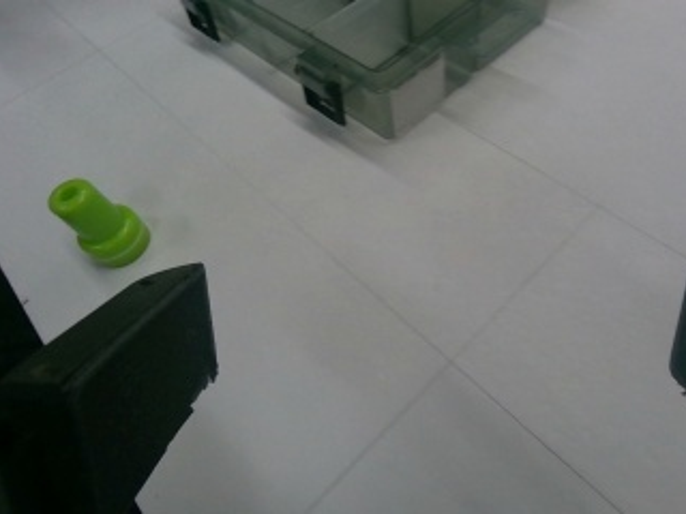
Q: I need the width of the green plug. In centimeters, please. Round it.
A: 2
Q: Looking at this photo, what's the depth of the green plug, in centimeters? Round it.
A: 20
